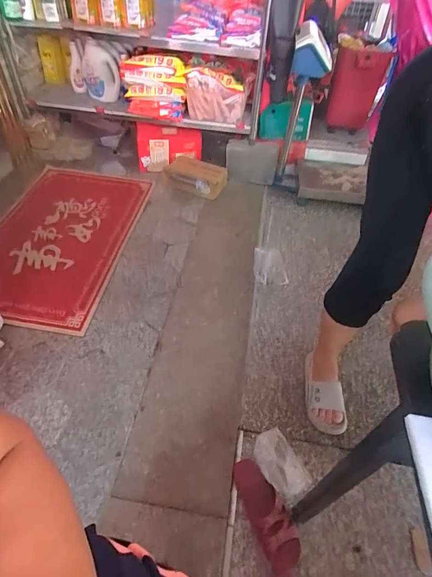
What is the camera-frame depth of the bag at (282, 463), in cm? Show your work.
Edges: (259, 434), (299, 494)
Physical span across the line of sight: about 18.8 cm
Apparent span = sqrt((299 - 259)^2 + (494 - 434)^2) = 72 px
Focal length: about 350 px
Distance = focal length * physical span / apparent span = 350 * 18.8 / 72 = 91.4 cm
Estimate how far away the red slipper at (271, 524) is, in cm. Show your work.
Edges: (241, 460), (292, 576)
Physical span across the line of sight: about 30.8 cm
Apparent span = sqrt((292 - 241)^2 + (576 - 460)^2) = 127 px
Distance = focal length * physical span / apparent span = 350 * 30.8 / 127 = 84.9 cm
